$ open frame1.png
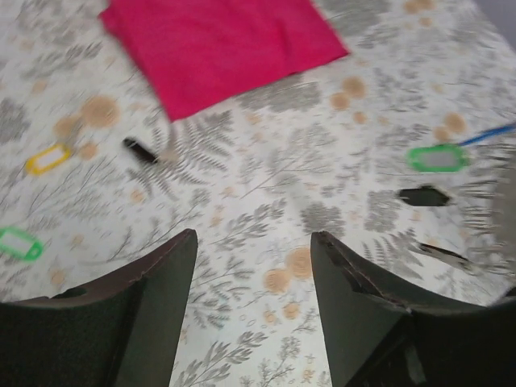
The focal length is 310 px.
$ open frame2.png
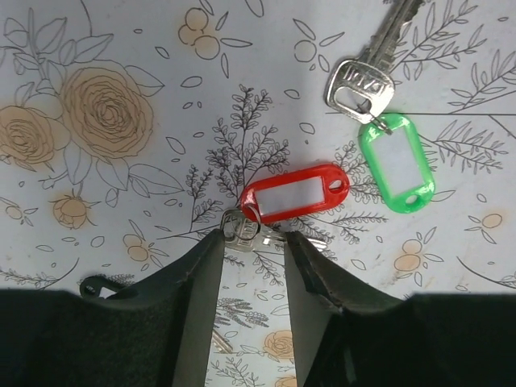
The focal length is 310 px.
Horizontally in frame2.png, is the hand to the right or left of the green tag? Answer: Left.
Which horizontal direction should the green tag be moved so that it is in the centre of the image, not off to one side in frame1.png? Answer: Right.
